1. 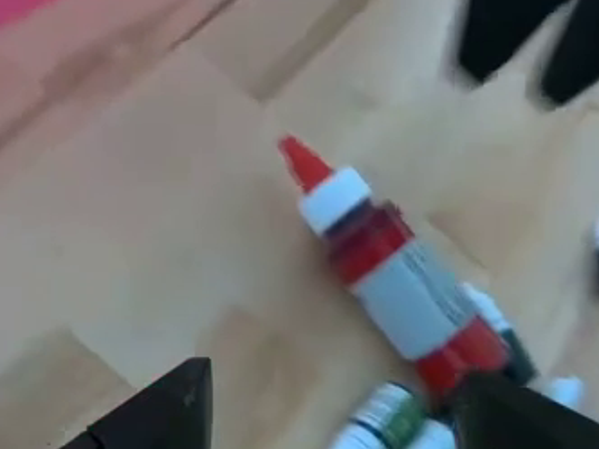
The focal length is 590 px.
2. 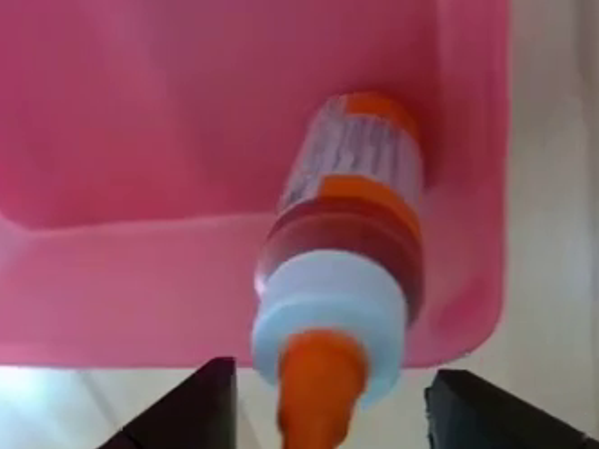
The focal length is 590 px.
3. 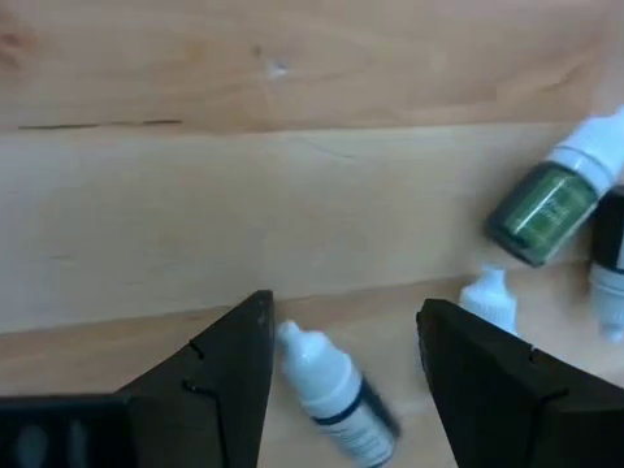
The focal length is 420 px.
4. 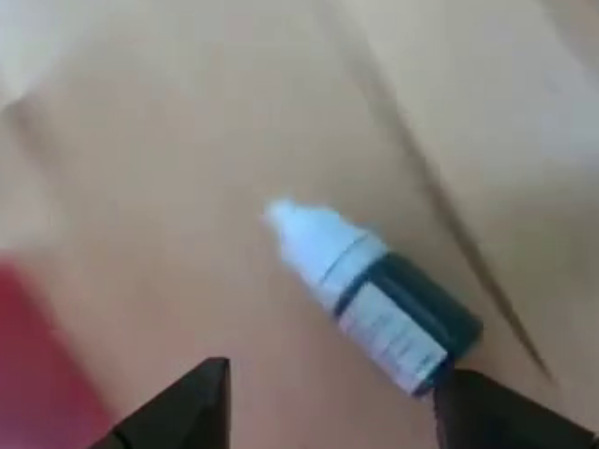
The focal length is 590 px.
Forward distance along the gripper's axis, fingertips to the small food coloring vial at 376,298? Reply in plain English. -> In the pointing direction, the distance still to close between the jaws and the small food coloring vial at 376,298 is 0.5 cm.
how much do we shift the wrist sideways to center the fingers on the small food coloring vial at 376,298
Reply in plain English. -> To line the gripper up with the small food coloring vial at 376,298, it needs to move 0.7 cm right.
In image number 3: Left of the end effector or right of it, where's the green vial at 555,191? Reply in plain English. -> With the gripper as reference, the green vial at 555,191 sits to the right.
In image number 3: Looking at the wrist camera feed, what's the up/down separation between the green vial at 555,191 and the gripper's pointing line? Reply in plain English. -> The up/down offset of the green vial at 555,191 from the tool axis, in the gripper's frame, is 3.0 cm up.
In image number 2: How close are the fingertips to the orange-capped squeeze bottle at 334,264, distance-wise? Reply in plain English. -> The Euclidean distance from the gripper fingertips to the orange-capped squeeze bottle at 334,264 is 2.4 cm.
